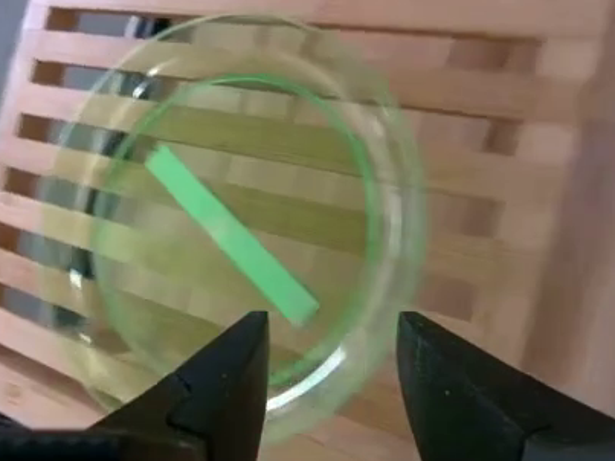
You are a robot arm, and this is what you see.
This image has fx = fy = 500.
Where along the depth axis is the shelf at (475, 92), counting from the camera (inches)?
Approximately 6.7 inches.
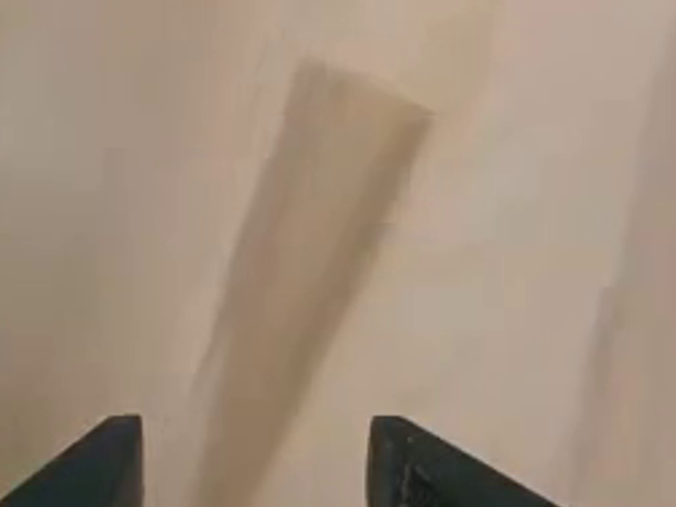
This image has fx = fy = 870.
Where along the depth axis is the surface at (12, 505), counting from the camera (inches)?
Approximately 2.8 inches.
